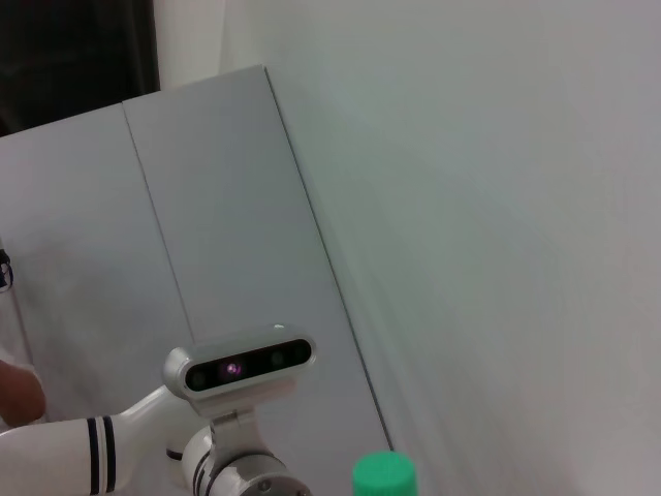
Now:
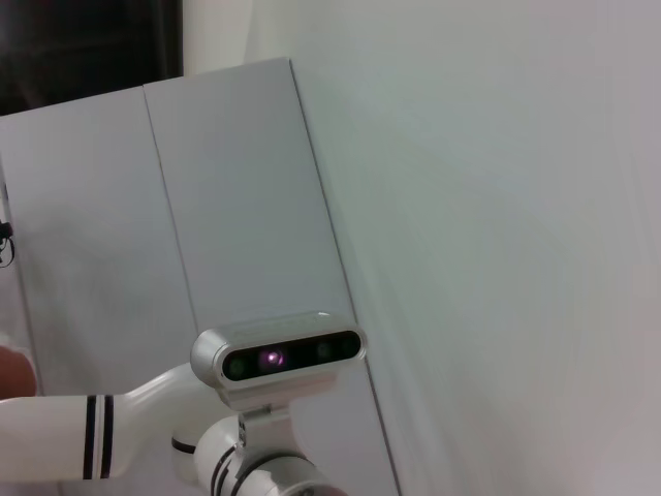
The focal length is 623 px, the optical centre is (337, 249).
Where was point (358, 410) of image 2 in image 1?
[355, 404]
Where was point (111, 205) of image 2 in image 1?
[100, 222]
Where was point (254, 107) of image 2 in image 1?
[233, 117]
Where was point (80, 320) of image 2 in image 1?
[78, 337]
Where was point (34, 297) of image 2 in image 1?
[32, 317]
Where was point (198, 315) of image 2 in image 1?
[193, 325]
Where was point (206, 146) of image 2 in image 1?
[189, 158]
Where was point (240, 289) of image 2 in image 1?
[232, 295]
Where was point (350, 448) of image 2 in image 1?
[350, 441]
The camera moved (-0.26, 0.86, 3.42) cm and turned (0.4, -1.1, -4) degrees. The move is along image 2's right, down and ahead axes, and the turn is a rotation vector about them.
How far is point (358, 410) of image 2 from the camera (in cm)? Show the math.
Same point in image 1: (355, 404)
Lens distortion: small
With the camera's turn undone = (355, 404) rotated by (-0.4, 1.1, 4) degrees = (356, 410)
Shift in x = 356 − 358 = -2 px, too small to triangulate
Estimated depth ≈ 108.1 cm
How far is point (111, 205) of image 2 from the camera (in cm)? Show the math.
Same point in image 1: (100, 222)
Lens distortion: small
With the camera's turn undone = (100, 222) rotated by (-0.4, 1.1, 4) degrees = (116, 211)
Shift in y = 211 − 205 = 6 px, too small to triangulate
Estimated depth ≈ 107.1 cm
